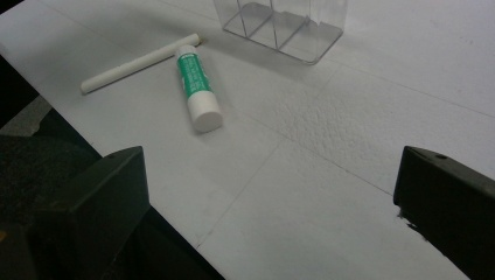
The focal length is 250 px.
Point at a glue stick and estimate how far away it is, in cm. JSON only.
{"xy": [207, 118], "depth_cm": 21.1}
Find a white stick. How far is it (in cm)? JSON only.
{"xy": [112, 75], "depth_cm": 28.2}
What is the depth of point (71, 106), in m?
0.283
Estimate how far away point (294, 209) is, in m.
0.179
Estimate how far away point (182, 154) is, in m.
0.221
